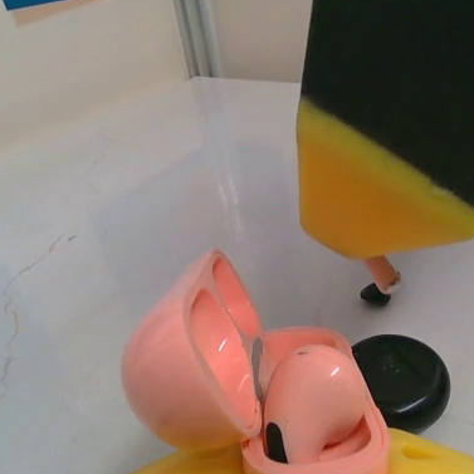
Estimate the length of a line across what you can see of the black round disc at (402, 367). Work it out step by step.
Actual span ≈ 4.4 cm
Edge pixels: (388, 334), (428, 425)
Span in the image = sqrt((428 - 388)^2 + (425 - 334)^2) = 99 px
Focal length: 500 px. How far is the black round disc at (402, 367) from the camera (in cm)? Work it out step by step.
Depth = focal length * actual span / span in the image = 500 * 4.4 / 99 = 22.2 cm
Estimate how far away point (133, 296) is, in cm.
30.0
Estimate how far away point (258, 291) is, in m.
0.293
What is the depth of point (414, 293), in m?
0.280
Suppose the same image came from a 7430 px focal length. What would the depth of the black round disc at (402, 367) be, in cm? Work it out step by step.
Depth = focal length * actual span / span in the image = 7430 * 4.4 / 99 = 330.2 cm
